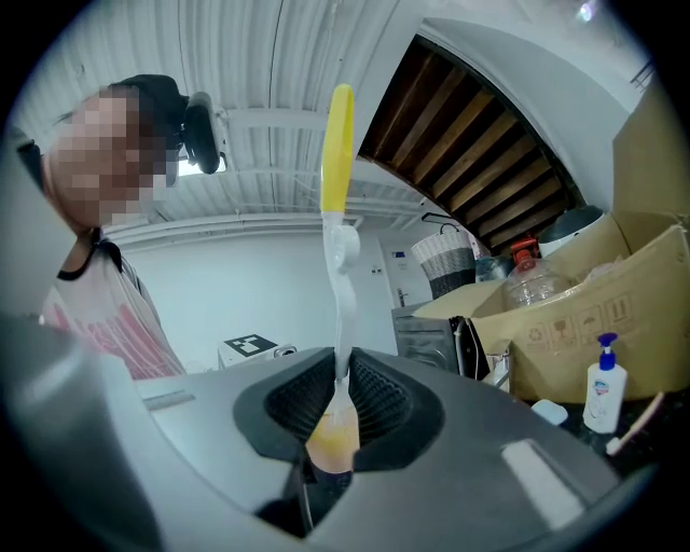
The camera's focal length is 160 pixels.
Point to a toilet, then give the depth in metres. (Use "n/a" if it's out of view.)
n/a
whats closer to the camera the spot at pixel (465, 288) or the spot at pixel (225, 245)
The spot at pixel (465, 288) is closer to the camera.
How far off is the handle located at (337, 152) from whoever took this picture in metres? (Use "n/a" if it's out of view.)
Close to 0.09 m.
depth of the spot at pixel (298, 249)
[metres]
I'd estimate 2.46 m.
